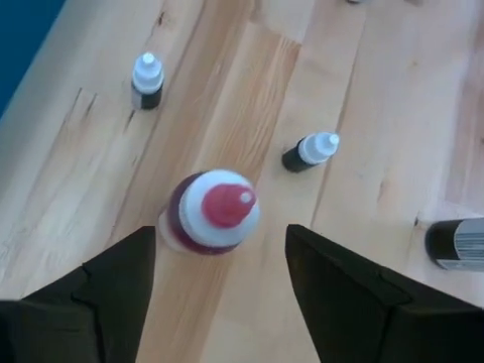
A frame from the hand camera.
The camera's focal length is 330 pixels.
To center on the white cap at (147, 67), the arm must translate left.
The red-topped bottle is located 0.01 metres from the end effector's fingertips.
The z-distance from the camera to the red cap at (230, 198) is 0.11 metres.
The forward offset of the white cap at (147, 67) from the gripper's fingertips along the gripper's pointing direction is 0.09 metres.
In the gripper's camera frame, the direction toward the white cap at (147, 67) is up.
